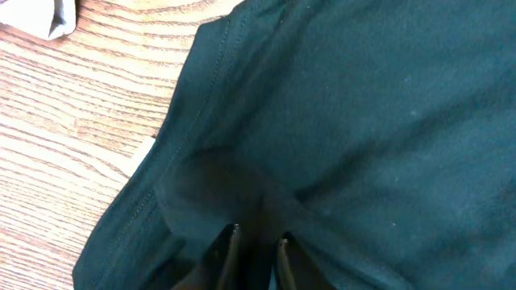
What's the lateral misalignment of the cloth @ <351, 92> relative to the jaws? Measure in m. 0.055 to the right
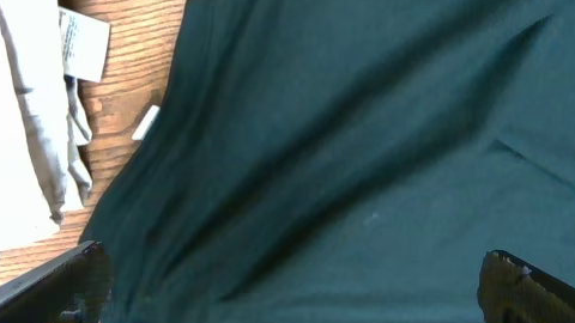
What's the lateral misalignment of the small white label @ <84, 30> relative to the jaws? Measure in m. 0.127 to the left
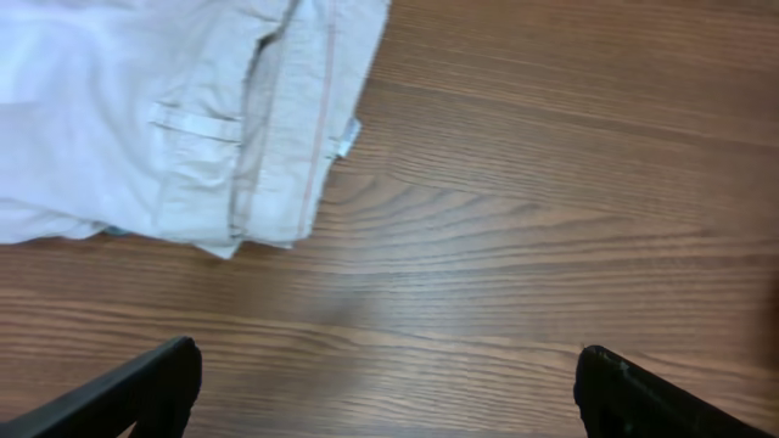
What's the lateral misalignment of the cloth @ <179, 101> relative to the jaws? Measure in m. 0.128 to the left
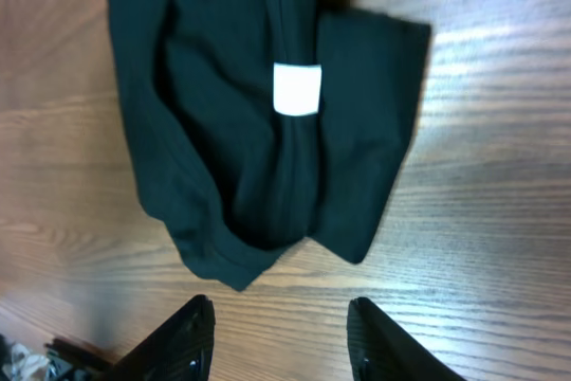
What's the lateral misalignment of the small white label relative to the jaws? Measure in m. 0.010 to the right
